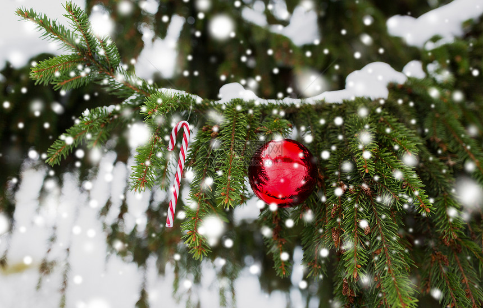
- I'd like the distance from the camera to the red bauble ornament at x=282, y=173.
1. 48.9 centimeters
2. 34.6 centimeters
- 2
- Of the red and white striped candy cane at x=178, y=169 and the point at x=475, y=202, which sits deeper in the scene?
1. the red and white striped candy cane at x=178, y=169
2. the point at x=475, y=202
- 2
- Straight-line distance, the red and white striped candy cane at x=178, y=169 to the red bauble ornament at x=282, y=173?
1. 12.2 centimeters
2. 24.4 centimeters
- 1
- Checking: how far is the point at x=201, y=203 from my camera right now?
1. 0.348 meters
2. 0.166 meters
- 1
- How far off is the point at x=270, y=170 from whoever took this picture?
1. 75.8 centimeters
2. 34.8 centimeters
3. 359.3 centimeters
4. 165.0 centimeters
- 2
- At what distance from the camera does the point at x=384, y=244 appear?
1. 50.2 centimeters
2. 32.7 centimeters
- 2
